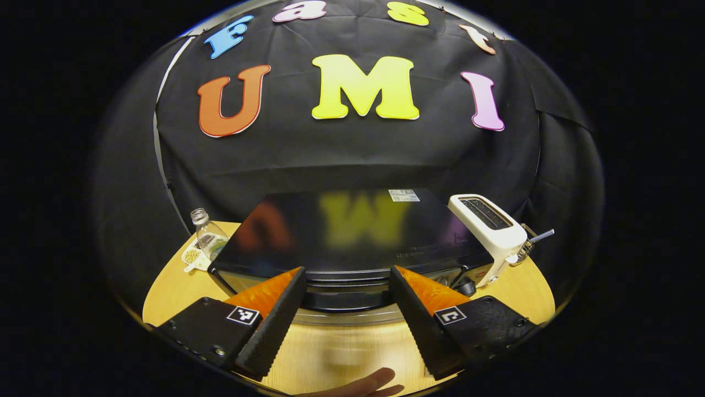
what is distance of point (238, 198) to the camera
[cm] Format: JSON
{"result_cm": 55.4}
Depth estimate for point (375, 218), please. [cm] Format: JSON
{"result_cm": 22.5}
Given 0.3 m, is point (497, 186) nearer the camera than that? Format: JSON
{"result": false}
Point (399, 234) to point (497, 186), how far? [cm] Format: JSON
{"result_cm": 69.0}
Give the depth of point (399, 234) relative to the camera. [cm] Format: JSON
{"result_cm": 19.2}
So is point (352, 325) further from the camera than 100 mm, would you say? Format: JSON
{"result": true}
